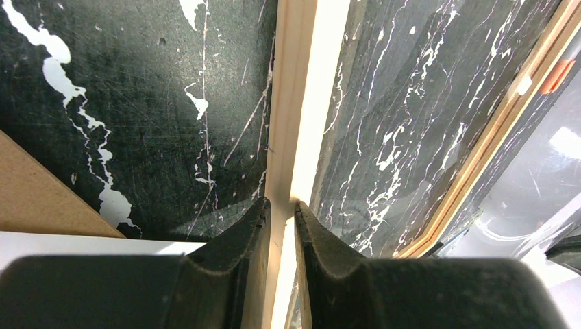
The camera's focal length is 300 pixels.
<question>Determine whether the wood strip @ (562, 29) is positioned to the right of the gripper in the frame.
[A] No [B] Yes</question>
<answer>B</answer>
<question>How far ahead of the fingertips, along the gripper's axis, is the wood strip @ (562, 29)?
[A] 207 millimeters [B] 331 millimeters</question>
<answer>A</answer>
